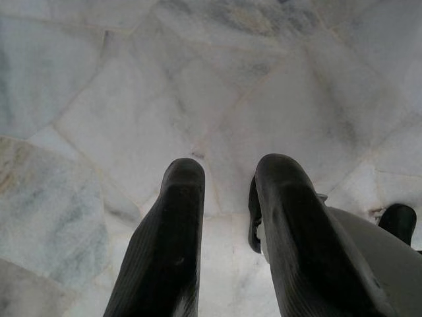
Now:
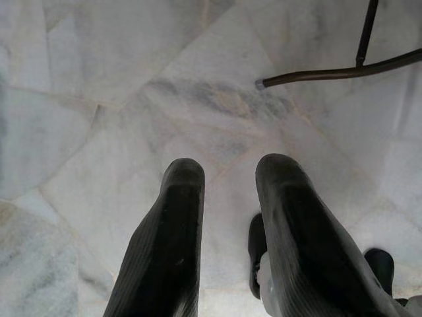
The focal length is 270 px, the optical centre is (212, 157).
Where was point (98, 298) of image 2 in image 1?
[126, 229]
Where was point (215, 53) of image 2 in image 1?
out of view
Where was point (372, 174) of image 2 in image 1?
[403, 89]
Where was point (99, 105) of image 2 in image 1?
[106, 31]
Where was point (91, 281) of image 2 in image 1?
[117, 213]
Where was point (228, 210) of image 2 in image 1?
[252, 134]
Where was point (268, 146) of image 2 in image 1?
[291, 66]
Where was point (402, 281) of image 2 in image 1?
out of view
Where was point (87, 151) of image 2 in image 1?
[99, 82]
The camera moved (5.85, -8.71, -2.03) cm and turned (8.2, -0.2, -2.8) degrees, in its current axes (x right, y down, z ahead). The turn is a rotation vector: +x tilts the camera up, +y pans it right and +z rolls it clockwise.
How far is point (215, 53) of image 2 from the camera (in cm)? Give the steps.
Same point in image 1: out of view, so can't triangulate
Depth by eye ≈ 71.4 cm
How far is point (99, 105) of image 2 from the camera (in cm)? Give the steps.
Same point in image 1: (106, 31)
Lens distortion: small
Corrected for the turn = (106, 31) rotated by (-8.2, 0.2, 2.8) degrees = (118, 71)
Shift in y = 71 - 105 = -34 px
Pixels from centre = 71 - 157 = -86 px
Depth = (focal length × move down - pixels from centre × move ahead) / shift = (270 × (-8.71) - (-86) × (-2.03)) / (-34) = (-2351.7 - 174.58) / (-34) = -2526.28 / (-34) = 74.3 cm
